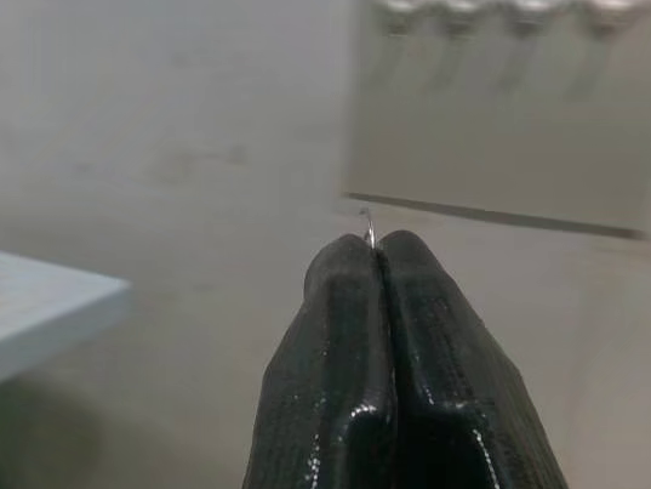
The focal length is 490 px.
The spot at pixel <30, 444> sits 95.8 centimeters from the camera.
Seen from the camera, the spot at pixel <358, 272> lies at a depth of 7.6 centimeters.
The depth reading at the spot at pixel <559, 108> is 44.5 centimeters.
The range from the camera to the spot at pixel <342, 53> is 52.0 centimeters.
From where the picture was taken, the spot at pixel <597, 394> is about 51.4 centimeters away.
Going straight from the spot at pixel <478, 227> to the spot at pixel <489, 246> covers 2.3 centimeters.
